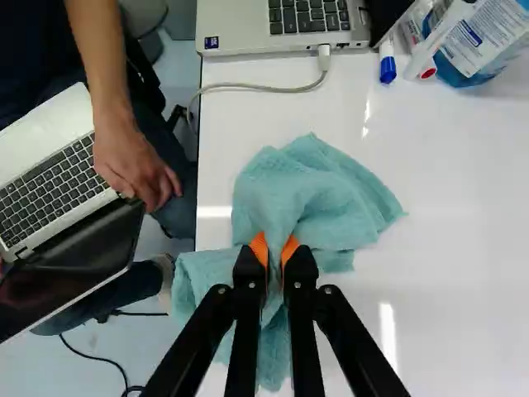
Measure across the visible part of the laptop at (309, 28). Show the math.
Real size ≈ 23.9 cm
Endpoints: (196, 28), (393, 28)
Size in the image = 393 − 196 = 197 px
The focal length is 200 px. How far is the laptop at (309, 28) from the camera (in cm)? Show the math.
Distance from the camera = focal length × real size ÷ size in the image = 200 × 23.9 ÷ 197 = 24.3 cm
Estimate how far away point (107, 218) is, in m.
0.363
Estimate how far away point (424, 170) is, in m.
0.226
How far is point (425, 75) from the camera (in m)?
0.241
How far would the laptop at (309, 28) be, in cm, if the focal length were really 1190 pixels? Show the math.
Distance from the camera = focal length × real size ÷ size in the image = 1190 × 23.9 ÷ 197 = 144.4 cm
